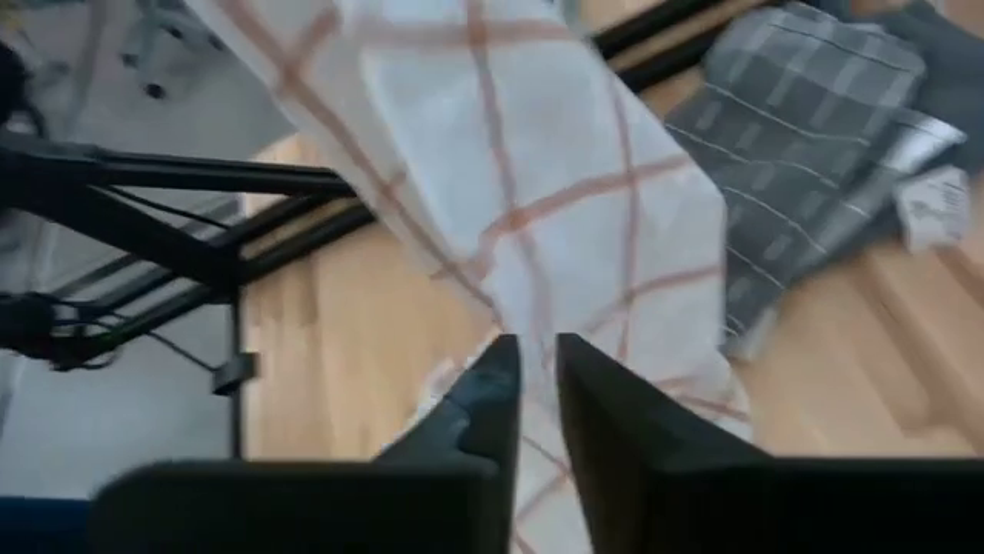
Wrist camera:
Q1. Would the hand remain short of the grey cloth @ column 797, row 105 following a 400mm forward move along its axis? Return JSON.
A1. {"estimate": false}

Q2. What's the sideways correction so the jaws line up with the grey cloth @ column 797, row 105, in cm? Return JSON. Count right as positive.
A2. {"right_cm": 19}

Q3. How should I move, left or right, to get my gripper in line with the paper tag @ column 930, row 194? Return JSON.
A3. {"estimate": "right"}

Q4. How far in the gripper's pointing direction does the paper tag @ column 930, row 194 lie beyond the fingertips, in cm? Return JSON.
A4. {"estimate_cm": 21}

